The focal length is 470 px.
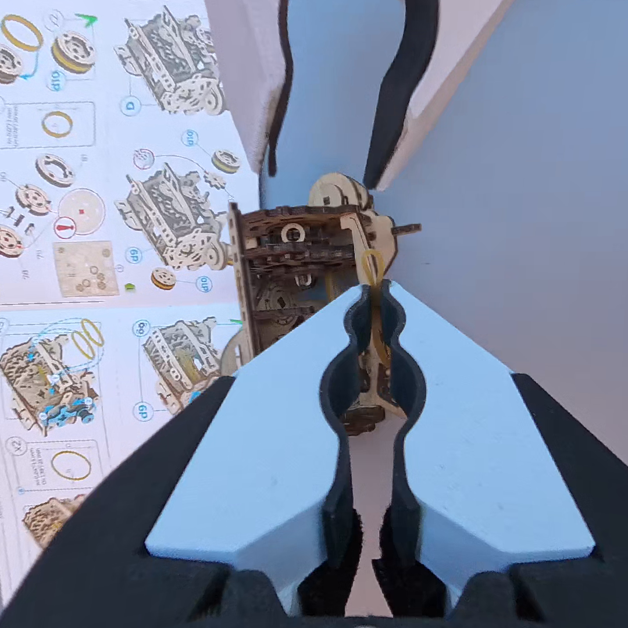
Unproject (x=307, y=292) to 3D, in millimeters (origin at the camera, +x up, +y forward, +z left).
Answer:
(7, 179, 0)

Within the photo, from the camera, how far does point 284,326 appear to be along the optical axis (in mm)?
174

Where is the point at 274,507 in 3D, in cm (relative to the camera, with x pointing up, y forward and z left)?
(-2.9, 7.1, 0.5)

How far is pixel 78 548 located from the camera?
0.227 ft

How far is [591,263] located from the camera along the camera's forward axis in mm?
215

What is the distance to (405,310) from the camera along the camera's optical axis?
115 mm

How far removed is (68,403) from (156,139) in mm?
134

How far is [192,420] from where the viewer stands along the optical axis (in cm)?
8.9

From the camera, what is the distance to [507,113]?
0.220 meters

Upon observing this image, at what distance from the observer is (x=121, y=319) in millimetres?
245

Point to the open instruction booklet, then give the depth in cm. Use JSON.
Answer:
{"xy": [82, 159], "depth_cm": 24.6}

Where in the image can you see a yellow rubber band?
[373,264]

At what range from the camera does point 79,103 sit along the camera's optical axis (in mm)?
247
